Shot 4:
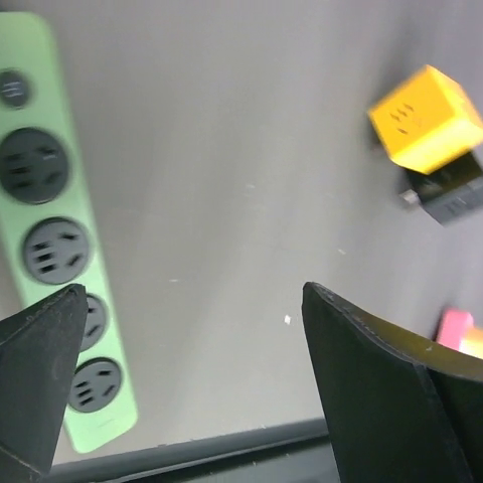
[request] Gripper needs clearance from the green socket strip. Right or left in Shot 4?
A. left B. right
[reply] B.
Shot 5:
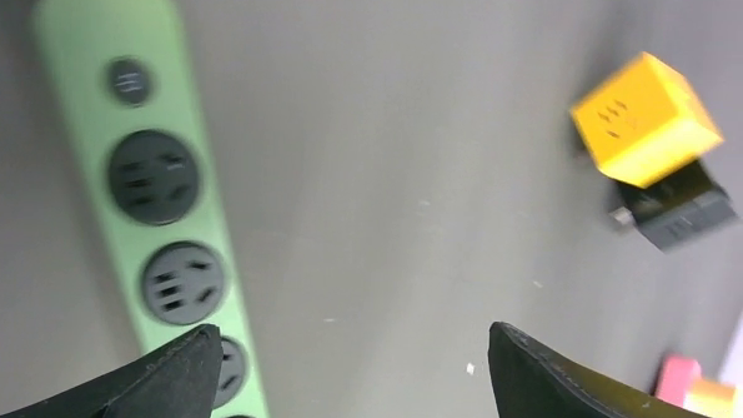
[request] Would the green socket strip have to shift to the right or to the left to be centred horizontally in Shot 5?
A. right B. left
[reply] A.
